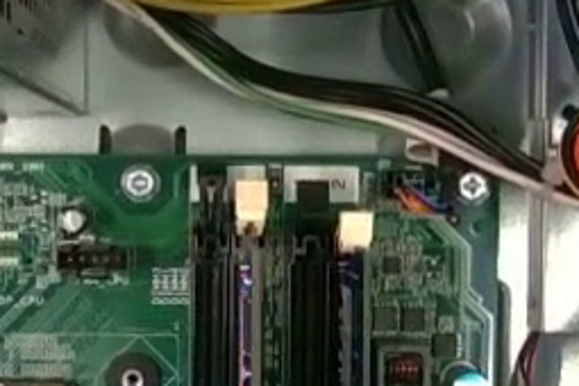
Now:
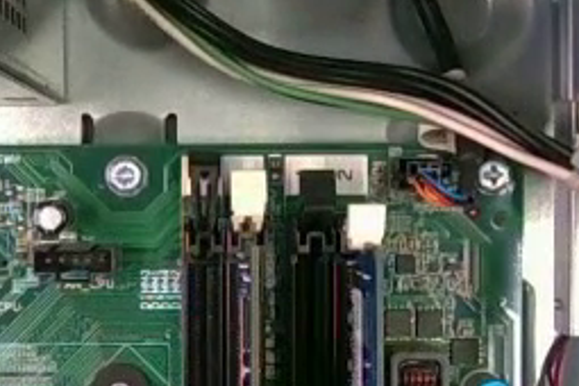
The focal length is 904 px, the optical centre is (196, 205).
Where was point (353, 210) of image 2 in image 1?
[344, 216]
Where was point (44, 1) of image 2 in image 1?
[67, 23]
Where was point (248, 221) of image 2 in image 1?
[250, 226]
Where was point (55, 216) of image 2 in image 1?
[77, 219]
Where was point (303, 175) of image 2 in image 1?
[300, 185]
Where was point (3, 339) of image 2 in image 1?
[27, 330]
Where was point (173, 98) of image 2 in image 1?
[182, 112]
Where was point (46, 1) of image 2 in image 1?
[68, 23]
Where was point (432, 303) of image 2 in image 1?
[416, 301]
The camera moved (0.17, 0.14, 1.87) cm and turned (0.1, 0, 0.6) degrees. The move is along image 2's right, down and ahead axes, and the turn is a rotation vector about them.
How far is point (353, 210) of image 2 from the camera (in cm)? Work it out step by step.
Same point in image 1: (344, 216)
Lens distortion: small
Without the rotation = (344, 216) rotated by (-0.1, 0, -0.6) degrees = (344, 216)
Disparity in x = 344 - 353 = -9 px, too small to triangulate
Depth by eye ≈ 16.0 cm
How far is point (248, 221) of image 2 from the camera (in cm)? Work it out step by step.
Same point in image 1: (250, 226)
Lens distortion: small
Without the rotation = (250, 226) rotated by (-0.1, 0, -0.6) degrees = (250, 227)
Disparity in y = 227 - 221 = 6 px, too small to triangulate
Depth by eye ≈ 16.4 cm
